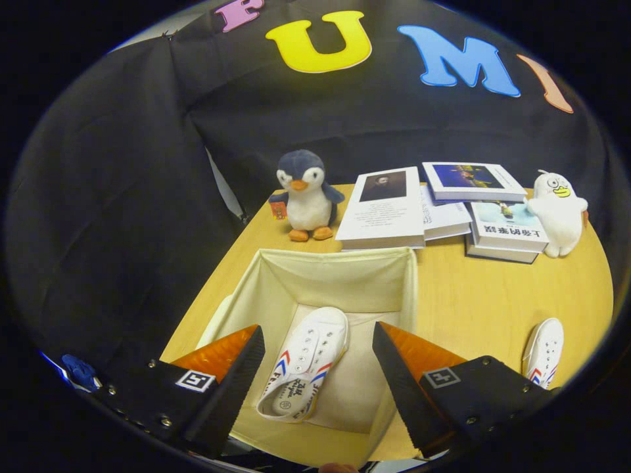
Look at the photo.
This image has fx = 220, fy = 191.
* **range to the surface at (269,273):** 28.9 centimeters
* **range to the surface at (422,320):** 29.0 centimeters
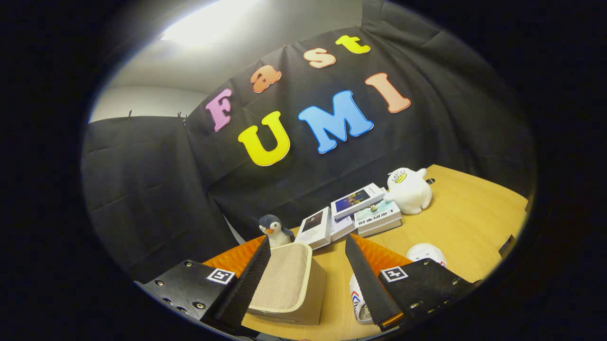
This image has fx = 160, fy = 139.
* **range to the surface at (258,187):** 101.4 centimeters
* **range to the surface at (198,123):** 100.7 centimeters
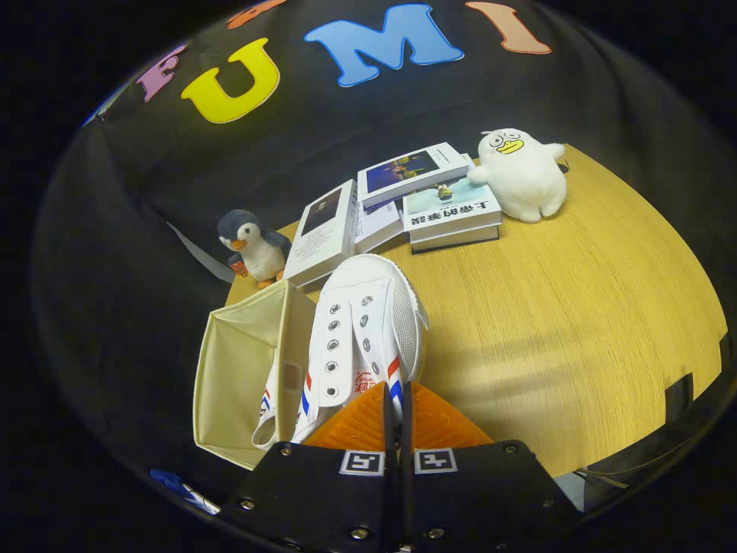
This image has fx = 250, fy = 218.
* **range to the surface at (482,460):** 5.4 centimeters
* **range to the surface at (482,280):** 36.8 centimeters
